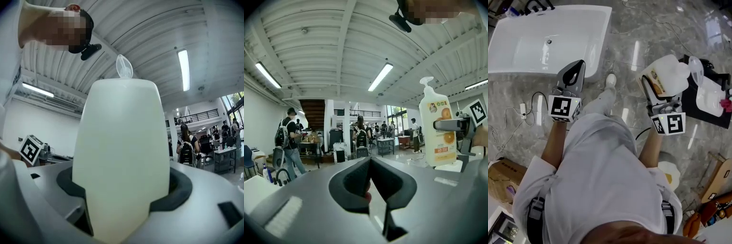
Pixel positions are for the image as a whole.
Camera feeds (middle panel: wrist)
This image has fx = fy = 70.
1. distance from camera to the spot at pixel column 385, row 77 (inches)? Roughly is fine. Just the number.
82
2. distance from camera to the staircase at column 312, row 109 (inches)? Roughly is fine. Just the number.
131
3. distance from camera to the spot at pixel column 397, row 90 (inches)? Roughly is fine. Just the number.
109
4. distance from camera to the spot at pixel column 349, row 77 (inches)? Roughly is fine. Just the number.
81
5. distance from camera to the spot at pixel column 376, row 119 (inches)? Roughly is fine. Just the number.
168
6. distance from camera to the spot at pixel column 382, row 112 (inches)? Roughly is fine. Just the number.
173
